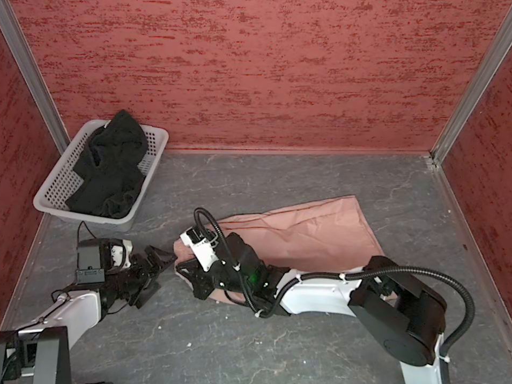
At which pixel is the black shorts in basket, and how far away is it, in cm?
(117, 149), 110.8 cm
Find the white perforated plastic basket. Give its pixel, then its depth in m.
(155, 138), 1.163 m
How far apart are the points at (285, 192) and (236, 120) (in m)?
0.265
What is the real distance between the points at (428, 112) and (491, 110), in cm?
16.4
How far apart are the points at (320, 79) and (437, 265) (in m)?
0.572
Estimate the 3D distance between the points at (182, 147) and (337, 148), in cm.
50.6
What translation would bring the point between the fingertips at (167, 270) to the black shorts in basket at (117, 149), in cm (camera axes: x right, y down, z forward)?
-17.8, -30.5, 19.8
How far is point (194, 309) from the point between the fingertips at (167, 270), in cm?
11.1
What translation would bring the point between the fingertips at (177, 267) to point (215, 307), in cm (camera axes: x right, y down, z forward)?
8.3, 10.3, 4.6
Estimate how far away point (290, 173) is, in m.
1.191
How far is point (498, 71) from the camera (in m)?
1.008
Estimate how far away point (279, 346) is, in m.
0.858
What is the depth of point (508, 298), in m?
0.967
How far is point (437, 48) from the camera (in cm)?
99.2
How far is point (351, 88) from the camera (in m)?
1.077
